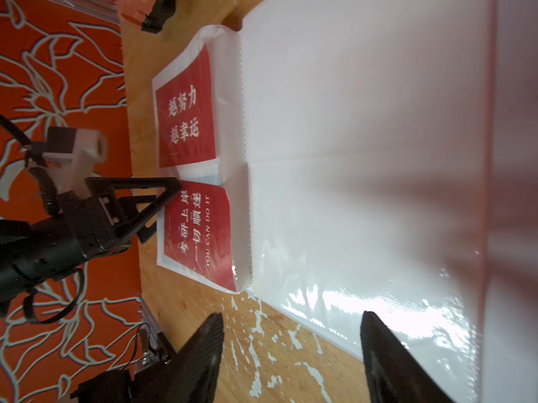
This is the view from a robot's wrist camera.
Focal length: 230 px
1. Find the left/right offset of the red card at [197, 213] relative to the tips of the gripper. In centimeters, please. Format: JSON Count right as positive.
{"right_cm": -11.0}
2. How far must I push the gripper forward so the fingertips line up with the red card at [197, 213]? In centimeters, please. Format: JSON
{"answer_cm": 15.7}
